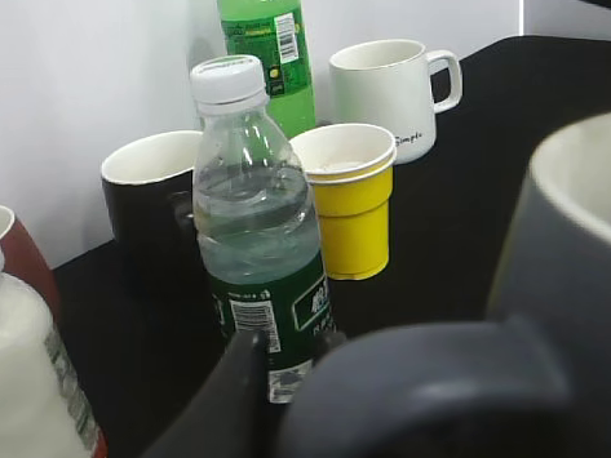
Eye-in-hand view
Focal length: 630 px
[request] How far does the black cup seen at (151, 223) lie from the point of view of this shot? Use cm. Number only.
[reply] 39.4
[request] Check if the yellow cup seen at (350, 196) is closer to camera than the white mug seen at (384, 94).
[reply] yes
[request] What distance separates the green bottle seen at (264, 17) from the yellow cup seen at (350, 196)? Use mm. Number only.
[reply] 159
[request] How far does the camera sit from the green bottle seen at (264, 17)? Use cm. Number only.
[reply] 44.8
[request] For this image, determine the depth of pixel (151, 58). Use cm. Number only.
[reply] 49.4
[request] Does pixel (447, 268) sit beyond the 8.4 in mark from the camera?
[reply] yes
